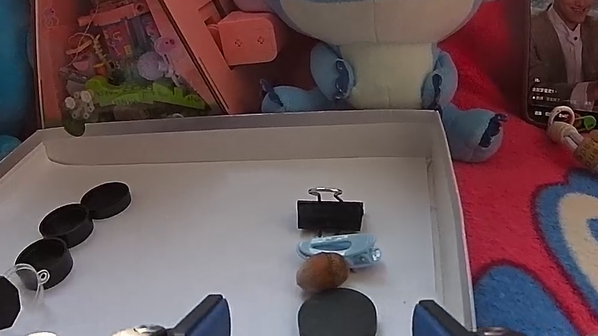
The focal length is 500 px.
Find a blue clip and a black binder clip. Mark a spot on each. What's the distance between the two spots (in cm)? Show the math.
Blue clip: pixel (340, 247), depth ~ 23.8 cm
Black binder clip: pixel (330, 213), depth ~ 25.4 cm
Offset across the image ~ 1.6 cm
Depth offset = 25.4 - 23.8 = 1.6 cm
Distance = sqrt(offset across the image**2 + depth offset**2) = sqrt(1.6**2 + 1.6**2) = 2.3 cm
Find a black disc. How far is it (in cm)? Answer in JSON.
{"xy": [337, 320], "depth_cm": 20.2}
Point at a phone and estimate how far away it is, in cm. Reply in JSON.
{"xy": [574, 24], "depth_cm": 33.4}
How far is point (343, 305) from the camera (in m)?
0.21
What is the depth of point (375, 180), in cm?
29.7
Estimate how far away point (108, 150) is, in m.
0.34
